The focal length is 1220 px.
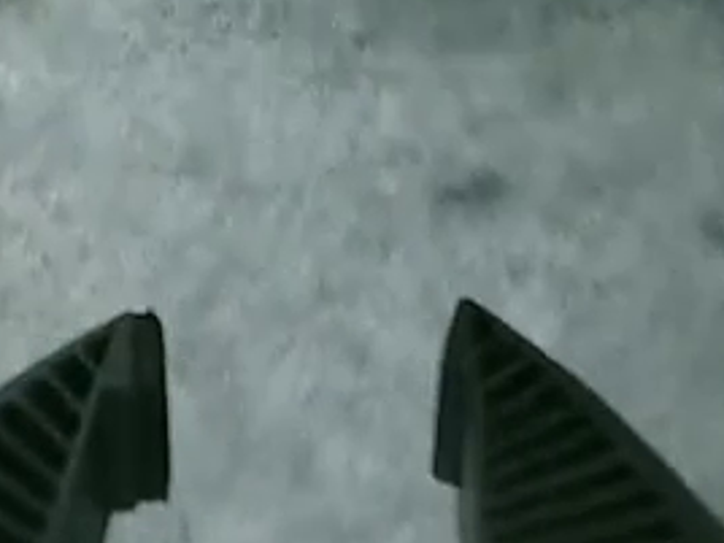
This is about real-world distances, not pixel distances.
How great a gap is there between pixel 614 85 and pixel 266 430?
0.082m

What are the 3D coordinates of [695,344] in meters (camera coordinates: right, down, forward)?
(0.056, 0.012, 0.215)

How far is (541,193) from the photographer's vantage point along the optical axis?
0.654ft

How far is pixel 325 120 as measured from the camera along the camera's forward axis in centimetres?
19.0

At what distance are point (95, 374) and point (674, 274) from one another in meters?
0.118

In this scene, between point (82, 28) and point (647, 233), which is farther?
point (647, 233)

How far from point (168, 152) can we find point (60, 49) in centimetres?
2.3

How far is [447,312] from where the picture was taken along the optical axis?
206 mm

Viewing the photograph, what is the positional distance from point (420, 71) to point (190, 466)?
0.080 meters

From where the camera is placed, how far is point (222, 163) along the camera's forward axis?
0.192 meters

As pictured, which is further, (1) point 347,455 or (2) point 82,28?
(1) point 347,455

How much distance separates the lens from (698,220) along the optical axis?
0.672ft

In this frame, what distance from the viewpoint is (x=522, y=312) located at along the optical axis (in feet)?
0.682

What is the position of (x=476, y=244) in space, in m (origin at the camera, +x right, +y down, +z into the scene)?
(0.019, -0.005, 0.202)

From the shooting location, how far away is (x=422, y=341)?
208 millimetres

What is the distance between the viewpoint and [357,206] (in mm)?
197

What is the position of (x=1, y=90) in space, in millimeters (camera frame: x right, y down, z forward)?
(-56, -28, 183)

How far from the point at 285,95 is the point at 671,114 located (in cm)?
6.1

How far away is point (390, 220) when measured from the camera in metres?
0.199
